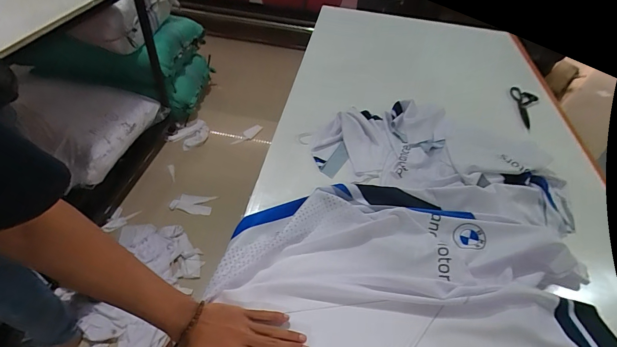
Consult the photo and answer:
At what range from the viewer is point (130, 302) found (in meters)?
0.427

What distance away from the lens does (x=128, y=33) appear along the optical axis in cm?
176.9

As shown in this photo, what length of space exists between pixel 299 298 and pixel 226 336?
0.406 ft

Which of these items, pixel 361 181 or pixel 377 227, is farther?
pixel 361 181

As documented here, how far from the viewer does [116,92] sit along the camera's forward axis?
1835mm

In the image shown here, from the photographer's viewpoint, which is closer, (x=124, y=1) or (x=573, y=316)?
(x=573, y=316)

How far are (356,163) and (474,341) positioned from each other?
0.391 meters

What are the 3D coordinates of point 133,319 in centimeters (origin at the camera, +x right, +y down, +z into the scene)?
(-64.5, 53.6, 124.4)

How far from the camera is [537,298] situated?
1.739 ft

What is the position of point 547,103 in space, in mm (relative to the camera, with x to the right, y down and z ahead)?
(663, -196, 937)

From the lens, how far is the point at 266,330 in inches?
18.60

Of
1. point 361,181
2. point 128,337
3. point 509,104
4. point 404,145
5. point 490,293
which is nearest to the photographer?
point 490,293

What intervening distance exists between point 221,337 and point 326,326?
0.155 m

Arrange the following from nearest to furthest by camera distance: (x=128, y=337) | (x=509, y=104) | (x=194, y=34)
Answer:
(x=509, y=104) → (x=128, y=337) → (x=194, y=34)

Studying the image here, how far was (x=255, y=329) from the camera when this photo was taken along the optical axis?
1.545 feet

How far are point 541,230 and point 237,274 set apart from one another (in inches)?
20.40

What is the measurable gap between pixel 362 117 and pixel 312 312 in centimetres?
48.6

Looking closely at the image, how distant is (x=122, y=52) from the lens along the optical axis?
1801mm

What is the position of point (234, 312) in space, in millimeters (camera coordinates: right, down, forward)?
(-106, 199, 485)

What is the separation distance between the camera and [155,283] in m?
0.446

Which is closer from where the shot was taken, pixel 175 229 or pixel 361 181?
pixel 361 181

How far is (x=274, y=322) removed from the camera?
1.622ft

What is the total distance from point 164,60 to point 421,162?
177.9 cm
